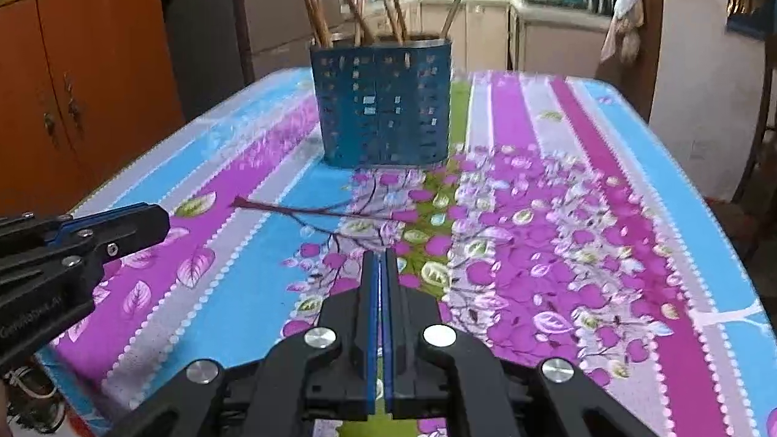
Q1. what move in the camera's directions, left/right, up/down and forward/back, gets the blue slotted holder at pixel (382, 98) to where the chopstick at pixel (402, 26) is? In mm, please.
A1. 23 to the right, 90 up, 24 forward

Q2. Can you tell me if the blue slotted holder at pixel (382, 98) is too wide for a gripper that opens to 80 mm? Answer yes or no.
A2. yes

